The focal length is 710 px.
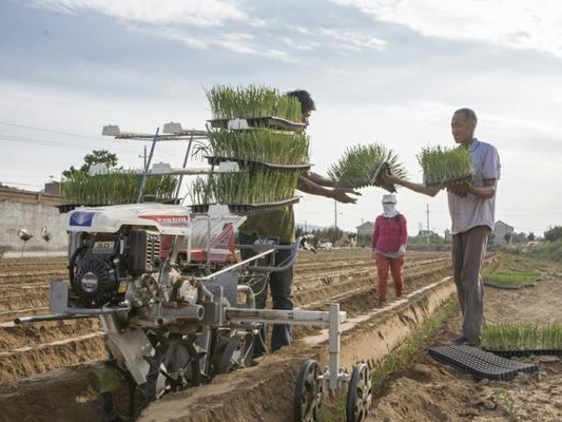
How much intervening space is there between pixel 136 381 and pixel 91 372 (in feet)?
2.85

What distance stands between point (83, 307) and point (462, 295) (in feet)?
14.1

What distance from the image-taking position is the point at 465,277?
6826mm

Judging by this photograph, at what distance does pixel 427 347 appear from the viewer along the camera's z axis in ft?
23.9

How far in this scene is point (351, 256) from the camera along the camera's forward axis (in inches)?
1543

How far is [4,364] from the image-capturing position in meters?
5.86

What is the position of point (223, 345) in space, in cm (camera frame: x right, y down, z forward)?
(-38, 88, 469)

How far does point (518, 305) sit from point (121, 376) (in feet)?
30.2

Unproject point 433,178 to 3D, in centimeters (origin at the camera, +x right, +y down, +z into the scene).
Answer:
(134, -28, 622)

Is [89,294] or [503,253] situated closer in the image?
[89,294]

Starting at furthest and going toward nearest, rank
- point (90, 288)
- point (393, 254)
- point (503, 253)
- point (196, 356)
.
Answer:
point (503, 253) → point (393, 254) → point (196, 356) → point (90, 288)

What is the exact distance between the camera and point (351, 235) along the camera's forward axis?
248 feet

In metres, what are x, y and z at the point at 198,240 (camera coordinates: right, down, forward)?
(-0.53, 0.19, 4.56)

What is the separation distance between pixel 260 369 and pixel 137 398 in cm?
88

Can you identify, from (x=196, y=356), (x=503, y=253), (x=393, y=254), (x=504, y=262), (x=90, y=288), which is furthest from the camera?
(x=503, y=253)

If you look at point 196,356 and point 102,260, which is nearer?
point 102,260

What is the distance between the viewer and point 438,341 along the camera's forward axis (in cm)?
766

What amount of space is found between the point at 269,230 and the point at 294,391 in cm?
200

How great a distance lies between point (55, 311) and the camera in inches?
143

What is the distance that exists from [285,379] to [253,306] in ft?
2.33

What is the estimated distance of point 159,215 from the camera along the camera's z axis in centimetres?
402

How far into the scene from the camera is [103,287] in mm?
3631

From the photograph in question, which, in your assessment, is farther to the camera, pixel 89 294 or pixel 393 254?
pixel 393 254
